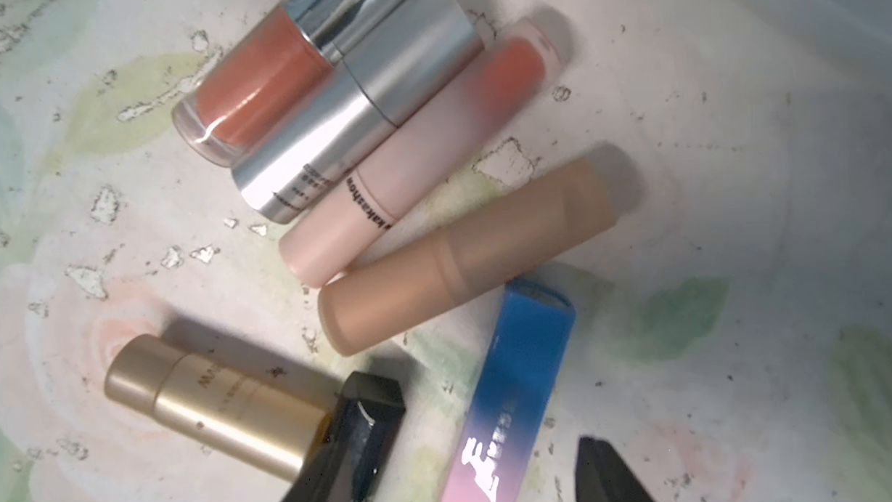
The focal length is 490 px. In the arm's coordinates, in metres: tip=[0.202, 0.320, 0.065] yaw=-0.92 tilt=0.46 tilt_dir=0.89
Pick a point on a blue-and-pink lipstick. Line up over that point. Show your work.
Blue-and-pink lipstick: at (510, 411)
Where the gripper would land: (469, 387)
Gap right in the picture: about 0.011 m
Gap up in the picture: about -0.006 m
Picture right, in the arm's axes = (cos(yaw), sin(yaw)) = (cos(-0.92), sin(-0.92)) = (0.606, -0.796)
Picture up, in the arm's axes = (-sin(yaw), cos(yaw)) = (0.796, 0.606)
Move = gap right * picture right + gap up * picture up = 0.011 * (0.606, -0.796) + (-0.006) * (0.796, 0.606) = (0.002, -0.012) m
Goal = tip + move = (0.202, 0.320) + (0.002, -0.012) = (0.204, 0.308) m
Length of the move = sqrt(0.002^2 + (-0.012)^2) = 0.012 m
Lined up before the move (within 0.02 m)? 0.012 < 0.02, so yes
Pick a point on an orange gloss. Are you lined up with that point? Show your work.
Orange gloss: at (291, 65)
Where the gripper would land: (469, 387)
Gap right in the picture: about -0.049 m
Gap up in the picture: about 0.079 m
Picture right, in the arm's axes = (cos(yaw), sin(yaw)) = (cos(-0.92), sin(-0.92)) = (0.606, -0.796)
Picture up, in the arm's axes = (-sin(yaw), cos(yaw)) = (0.796, 0.606)
Move = gap right * picture right + gap up * picture up = -0.049 * (0.606, -0.796) + 0.079 * (0.796, 0.606) = (0.033, 0.087) m
Goal = tip + move = (0.202, 0.320) + (0.033, 0.087) = (0.235, 0.407) m
Length of the move = sqrt(0.033^2 + 0.087^2) = 0.093 m
Lined up (within 0.02 m)? 0.093 >= 0.02, so no
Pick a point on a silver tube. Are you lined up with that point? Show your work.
Silver tube: at (357, 103)
Where the gripper would land: (469, 387)
Gap right in the picture: about -0.030 m
Gap up in the picture: about 0.069 m
Picture right, in the arm's axes = (cos(yaw), sin(yaw)) = (cos(-0.92), sin(-0.92)) = (0.606, -0.796)
Picture up, in the arm's axes = (-sin(yaw), cos(yaw)) = (0.796, 0.606)
Move = gap right * picture right + gap up * picture up = -0.030 * (0.606, -0.796) + 0.069 * (0.796, 0.606) = (0.037, 0.066) m
Goal = tip + move = (0.202, 0.320) + (0.037, 0.066) = (0.239, 0.386) m
Length of the move = sqrt(0.037^2 + 0.066^2) = 0.076 m
Lined up (within 0.02 m)? 0.076 >= 0.02, so no
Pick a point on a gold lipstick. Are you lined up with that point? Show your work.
Gold lipstick: at (215, 405)
Where the gripper would land: (469, 387)
Gap right in the picture: about -0.073 m
Gap up in the picture: about -0.011 m
Picture right, in the arm's axes = (cos(yaw), sin(yaw)) = (cos(-0.92), sin(-0.92)) = (0.606, -0.796)
Picture up, in the arm's axes = (-sin(yaw), cos(yaw)) = (0.796, 0.606)
Move = gap right * picture right + gap up * picture up = -0.073 * (0.606, -0.796) + (-0.011) * (0.796, 0.606) = (-0.053, 0.051) m
Goal = tip + move = (0.202, 0.320) + (-0.053, 0.051) = (0.149, 0.371) m
Length of the move = sqrt((-0.053)^2 + 0.051^2) = 0.074 m
Lined up (within 0.02 m)? 0.074 >= 0.02, so no
